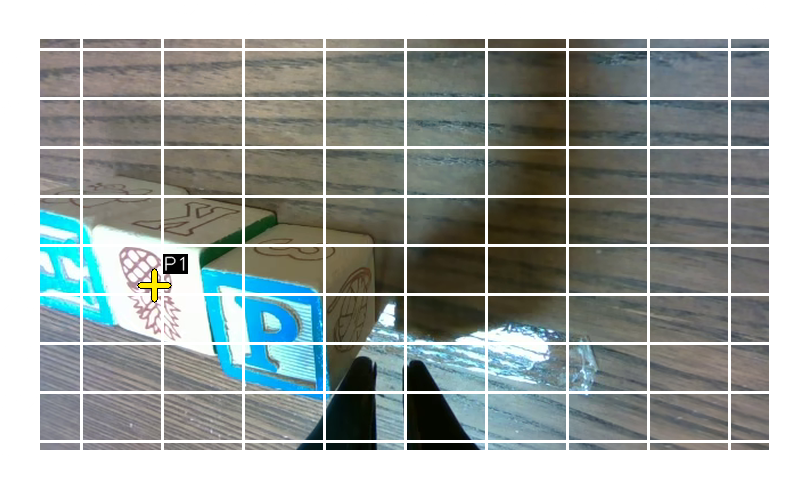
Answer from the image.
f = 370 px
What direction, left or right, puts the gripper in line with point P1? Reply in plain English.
Measured against the claw, point P1 lies left.
